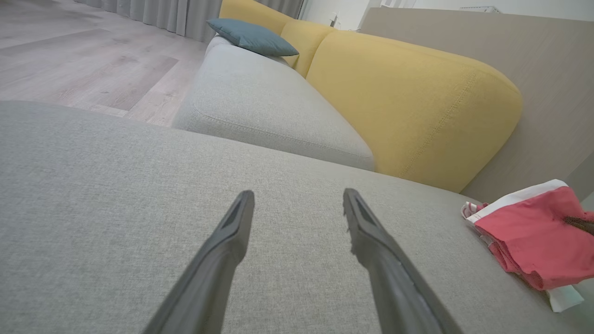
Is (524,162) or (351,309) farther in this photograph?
(524,162)

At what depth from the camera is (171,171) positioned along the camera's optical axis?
0.238 metres

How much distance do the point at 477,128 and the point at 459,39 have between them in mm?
553

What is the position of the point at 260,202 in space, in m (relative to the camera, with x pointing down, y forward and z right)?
(0.028, 0.244, -0.039)

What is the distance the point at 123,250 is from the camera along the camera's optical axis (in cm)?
15.5

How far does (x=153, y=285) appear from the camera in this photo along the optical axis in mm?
144

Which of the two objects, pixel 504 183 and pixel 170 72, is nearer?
pixel 504 183

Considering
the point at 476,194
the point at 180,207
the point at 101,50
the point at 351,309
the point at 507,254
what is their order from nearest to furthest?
the point at 351,309 < the point at 180,207 < the point at 507,254 < the point at 476,194 < the point at 101,50

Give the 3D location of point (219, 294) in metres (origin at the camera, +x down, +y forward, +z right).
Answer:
(0.033, 0.064, -0.022)

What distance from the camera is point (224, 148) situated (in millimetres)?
328

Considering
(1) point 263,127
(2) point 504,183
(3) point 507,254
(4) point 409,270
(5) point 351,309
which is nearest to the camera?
(4) point 409,270

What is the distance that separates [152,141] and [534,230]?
0.545m

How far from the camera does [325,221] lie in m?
0.256

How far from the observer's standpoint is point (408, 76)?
0.693 m

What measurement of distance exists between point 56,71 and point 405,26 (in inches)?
70.81

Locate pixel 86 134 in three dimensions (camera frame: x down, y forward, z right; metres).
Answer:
(-0.048, 0.246, -0.238)

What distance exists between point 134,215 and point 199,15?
365.9cm

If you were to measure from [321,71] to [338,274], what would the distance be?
1298 millimetres

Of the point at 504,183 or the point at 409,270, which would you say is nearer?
the point at 409,270

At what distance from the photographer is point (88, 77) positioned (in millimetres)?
1111

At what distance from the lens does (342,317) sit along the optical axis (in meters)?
0.173

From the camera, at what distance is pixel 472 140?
616mm

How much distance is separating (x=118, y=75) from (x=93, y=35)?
0.869 metres
